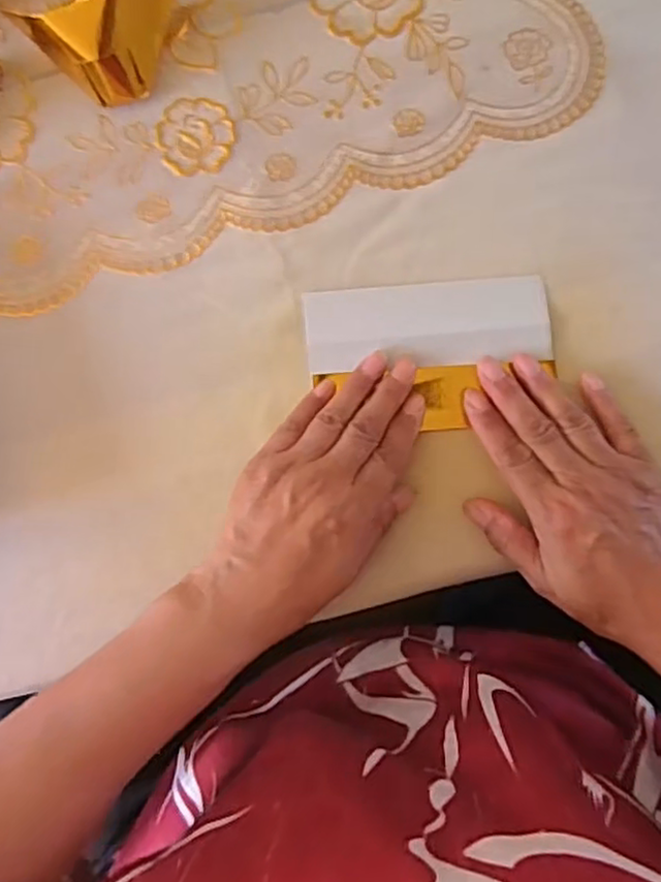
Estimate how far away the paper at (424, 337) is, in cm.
39.2
